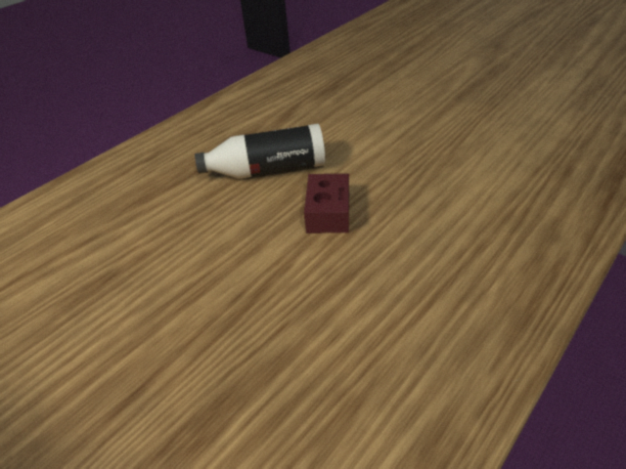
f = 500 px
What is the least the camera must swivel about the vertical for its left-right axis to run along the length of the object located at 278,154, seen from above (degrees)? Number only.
10
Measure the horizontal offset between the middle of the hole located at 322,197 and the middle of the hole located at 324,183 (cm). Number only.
3
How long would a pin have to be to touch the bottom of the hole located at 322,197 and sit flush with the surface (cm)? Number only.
1
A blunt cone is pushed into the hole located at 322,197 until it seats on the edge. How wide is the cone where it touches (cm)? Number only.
2
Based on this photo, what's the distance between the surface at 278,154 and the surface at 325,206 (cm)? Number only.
13
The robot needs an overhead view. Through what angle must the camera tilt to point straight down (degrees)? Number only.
48
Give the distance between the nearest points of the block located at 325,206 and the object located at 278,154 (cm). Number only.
4
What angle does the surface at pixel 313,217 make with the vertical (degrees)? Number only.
2
